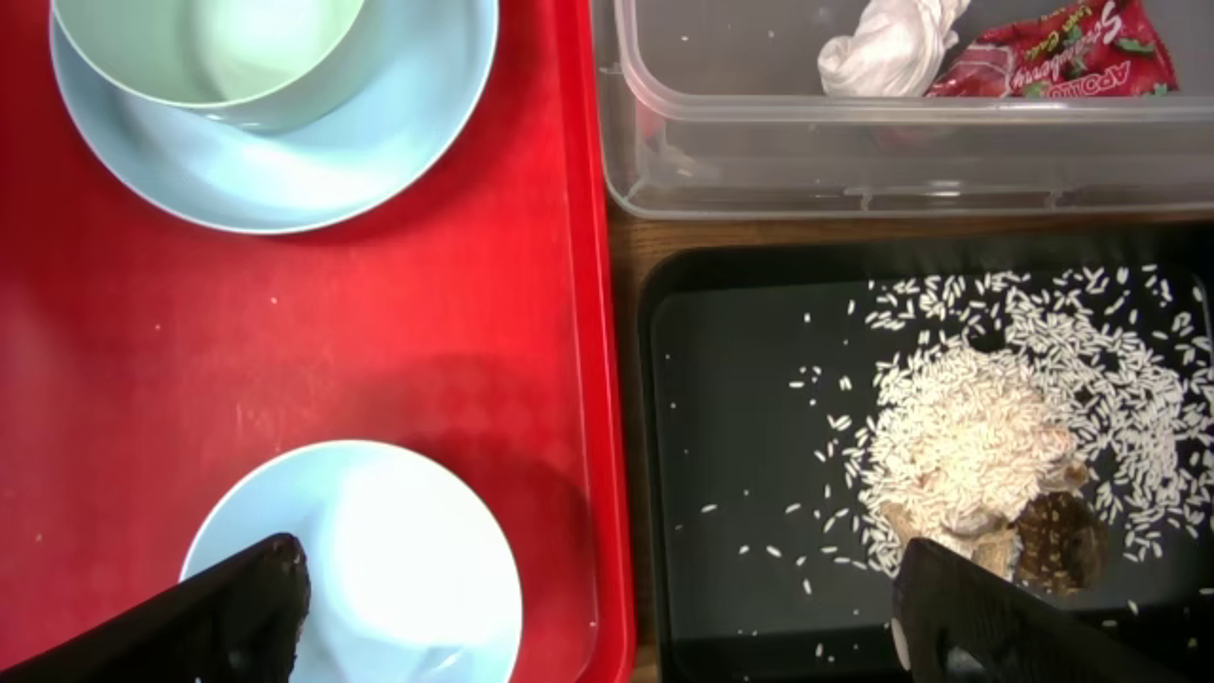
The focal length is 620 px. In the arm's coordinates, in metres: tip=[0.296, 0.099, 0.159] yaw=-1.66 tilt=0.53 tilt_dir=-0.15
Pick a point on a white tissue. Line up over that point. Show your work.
White tissue: pixel (892, 48)
Where the gripper would land: (589, 461)
Error right in the picture ≈ 0.118 m
Error up in the picture ≈ 0.164 m
Picture right, in the arm's axes = (cos(yaw), sin(yaw)) = (cos(-1.66), sin(-1.66)) = (-0.089, -0.996)
Picture up, in the arm's axes = (-sin(yaw), cos(yaw)) = (0.996, -0.089)
Move = error right × picture right + error up × picture up = 0.118 × (-0.089, -0.996) + 0.164 × (0.996, -0.089) = (0.153, -0.132) m
New position = tip + move = (0.296, 0.099) + (0.153, -0.132) = (0.449, -0.033) m
Distance to move = √(0.153² + (-0.132)²) = 0.202 m
Lined up before the move (within 0.02 m)? 0.202 ≥ 0.02, so no
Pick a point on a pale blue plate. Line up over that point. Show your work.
Pale blue plate: pixel (380, 162)
Where the gripper would land: (589, 461)
Error right in the picture ≈ -0.093 m
Error up in the picture ≈ 0.128 m
Picture right, in the arm's axes = (cos(yaw), sin(yaw)) = (cos(-1.66), sin(-1.66)) = (-0.089, -0.996)
Picture up, in the arm's axes = (-sin(yaw), cos(yaw)) = (0.996, -0.089)
Move = error right × picture right + error up × picture up = -0.093 × (-0.089, -0.996) + 0.128 × (0.996, -0.089) = (0.136, 0.081) m
New position = tip + move = (0.296, 0.099) + (0.136, 0.081) = (0.432, 0.180) m
Distance to move = √(0.136² + 0.081²) = 0.158 m
Lined up before the move (within 0.02 m)? 0.158 ≥ 0.02, so no
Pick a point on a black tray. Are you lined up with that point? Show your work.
Black tray: pixel (759, 439)
Where the gripper would land: (589, 461)
Error right in the picture ≈ 0.072 m
Error up in the picture ≈ 0.009 m
Picture right, in the arm's axes = (cos(yaw), sin(yaw)) = (cos(-1.66), sin(-1.66)) = (-0.089, -0.996)
Picture up, in the arm's axes = (-sin(yaw), cos(yaw)) = (0.996, -0.089)
Move = error right × picture right + error up × picture up = 0.072 × (-0.089, -0.996) + 0.009 × (0.996, -0.089) = (0.003, -0.073) m
New position = tip + move = (0.296, 0.099) + (0.003, -0.073) = (0.299, 0.026) m
Distance to move = √(0.003² + (-0.073)²) = 0.073 m
Lined up (within 0.02 m)? 0.073 ≥ 0.02, so no
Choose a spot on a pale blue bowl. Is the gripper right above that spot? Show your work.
Pale blue bowl: pixel (361, 570)
Where the gripper would land: (589, 461)
Error right in the picture ≈ -0.091 m
Error up in the picture ≈ -0.044 m
Picture right, in the arm's axes = (cos(yaw), sin(yaw)) = (cos(-1.66), sin(-1.66)) = (-0.089, -0.996)
Picture up, in the arm's axes = (-sin(yaw), cos(yaw)) = (0.996, -0.089)
Move = error right × picture right + error up × picture up = -0.091 × (-0.089, -0.996) + (-0.044) × (0.996, -0.089) = (-0.036, 0.095) m
New position = tip + move = (0.296, 0.099) + (-0.036, 0.095) = (0.260, 0.194) m
Distance to move = √((-0.036)² + 0.095²) = 0.102 m
Lined up (within 0.02 m)? 0.102 ≥ 0.02, so no
